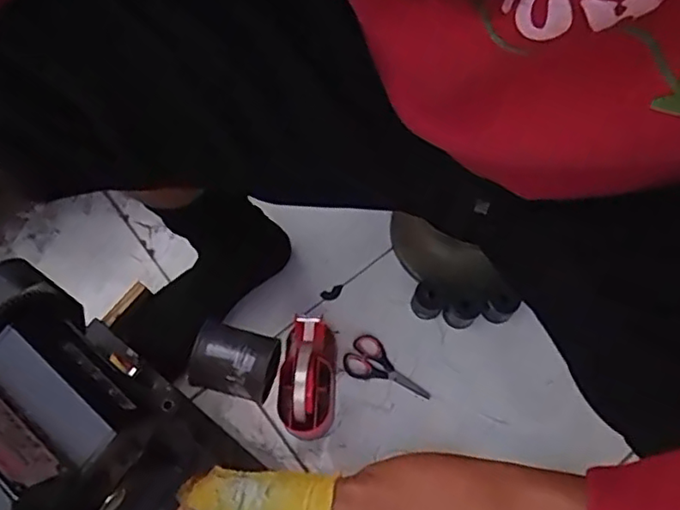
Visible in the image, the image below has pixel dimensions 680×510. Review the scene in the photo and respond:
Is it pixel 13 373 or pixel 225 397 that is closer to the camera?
pixel 13 373

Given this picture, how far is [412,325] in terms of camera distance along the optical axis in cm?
85.7

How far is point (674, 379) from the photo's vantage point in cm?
45.0

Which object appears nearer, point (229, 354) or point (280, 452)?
point (229, 354)

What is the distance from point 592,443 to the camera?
75.9 centimetres

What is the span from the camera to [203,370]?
37.9cm

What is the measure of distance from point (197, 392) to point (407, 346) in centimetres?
29.3

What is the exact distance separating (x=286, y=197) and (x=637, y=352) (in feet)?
1.03

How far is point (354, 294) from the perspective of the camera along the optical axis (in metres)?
0.87

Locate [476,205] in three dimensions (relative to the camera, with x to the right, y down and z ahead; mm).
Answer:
(127, -46, 568)

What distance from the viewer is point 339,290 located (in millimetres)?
868

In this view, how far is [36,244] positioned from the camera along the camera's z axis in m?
0.90

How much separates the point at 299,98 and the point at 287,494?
14.11 inches

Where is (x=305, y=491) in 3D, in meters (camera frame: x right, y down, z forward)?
(-0.016, 0.107, 0.275)

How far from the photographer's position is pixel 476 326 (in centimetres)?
85.6

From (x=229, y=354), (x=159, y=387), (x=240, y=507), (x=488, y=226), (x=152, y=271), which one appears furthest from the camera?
(x=152, y=271)

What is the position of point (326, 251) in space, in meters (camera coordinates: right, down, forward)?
(-0.019, -0.004, 0.880)

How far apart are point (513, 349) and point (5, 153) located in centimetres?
69.8

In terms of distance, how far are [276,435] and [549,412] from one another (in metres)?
0.35

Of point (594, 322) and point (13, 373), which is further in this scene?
point (594, 322)

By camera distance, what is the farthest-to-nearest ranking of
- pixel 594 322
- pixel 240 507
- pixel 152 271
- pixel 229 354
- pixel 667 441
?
pixel 152 271 → pixel 594 322 → pixel 667 441 → pixel 229 354 → pixel 240 507

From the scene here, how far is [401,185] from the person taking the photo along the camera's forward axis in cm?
57.4

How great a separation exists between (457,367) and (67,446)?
63.2 centimetres
